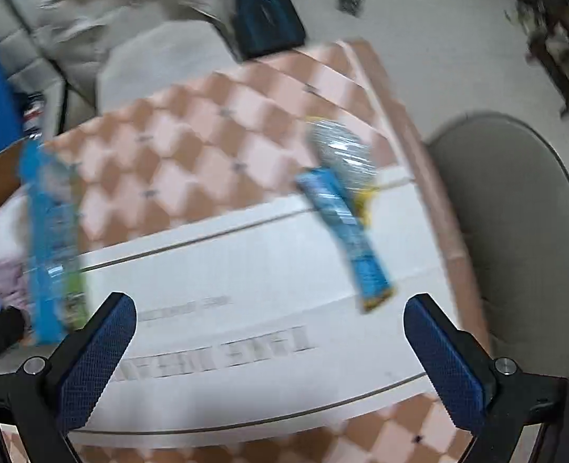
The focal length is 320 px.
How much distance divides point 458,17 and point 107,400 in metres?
2.082

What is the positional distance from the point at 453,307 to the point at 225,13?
1009 mm

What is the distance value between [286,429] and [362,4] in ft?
5.810

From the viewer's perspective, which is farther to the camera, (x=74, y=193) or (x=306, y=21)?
(x=306, y=21)

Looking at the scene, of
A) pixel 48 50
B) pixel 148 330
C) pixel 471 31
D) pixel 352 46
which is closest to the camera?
pixel 148 330

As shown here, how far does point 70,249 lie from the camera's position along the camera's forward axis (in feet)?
1.116

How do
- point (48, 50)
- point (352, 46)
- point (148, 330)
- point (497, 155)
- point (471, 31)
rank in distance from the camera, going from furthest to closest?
point (471, 31), point (48, 50), point (352, 46), point (148, 330), point (497, 155)

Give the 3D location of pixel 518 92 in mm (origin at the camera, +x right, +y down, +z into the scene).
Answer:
(1191, -655, 1197)

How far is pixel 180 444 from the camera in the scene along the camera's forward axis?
318mm

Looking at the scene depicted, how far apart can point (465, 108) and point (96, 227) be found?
142.6 centimetres

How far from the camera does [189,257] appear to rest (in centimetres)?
36.7

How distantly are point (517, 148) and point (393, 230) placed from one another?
0.175m

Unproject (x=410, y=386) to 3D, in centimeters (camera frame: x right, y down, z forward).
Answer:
(14.4, 17.9, 32.1)

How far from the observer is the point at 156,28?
83.2cm

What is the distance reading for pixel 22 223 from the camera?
1.106 feet

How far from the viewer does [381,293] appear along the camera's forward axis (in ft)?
1.106

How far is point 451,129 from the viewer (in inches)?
13.80

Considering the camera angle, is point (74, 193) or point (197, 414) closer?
point (197, 414)

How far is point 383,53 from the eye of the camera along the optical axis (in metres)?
1.265

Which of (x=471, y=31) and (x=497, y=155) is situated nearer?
(x=497, y=155)

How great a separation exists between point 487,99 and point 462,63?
222 mm

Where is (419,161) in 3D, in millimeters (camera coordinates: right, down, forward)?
(170, -85, 376)

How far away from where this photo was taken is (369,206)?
1.197ft
